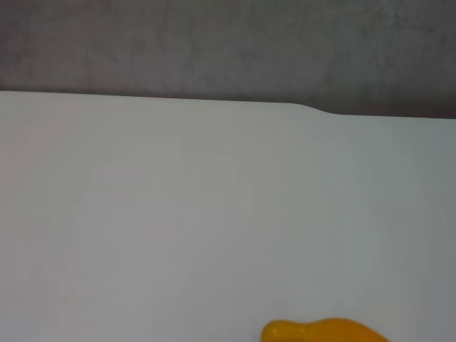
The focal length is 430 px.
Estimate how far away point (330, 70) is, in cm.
52.2
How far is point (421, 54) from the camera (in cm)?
51.1
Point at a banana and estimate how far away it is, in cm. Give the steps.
Position in the image: (323, 332)
Endpoints: (262, 329), (372, 329)
Apparent size = 372 - 262 = 110 px
True size ≈ 6.7 cm
Depth = focal length · true size / apparent size = 430 · 6.7 / 110 = 26.2 cm
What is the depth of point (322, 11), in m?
0.480
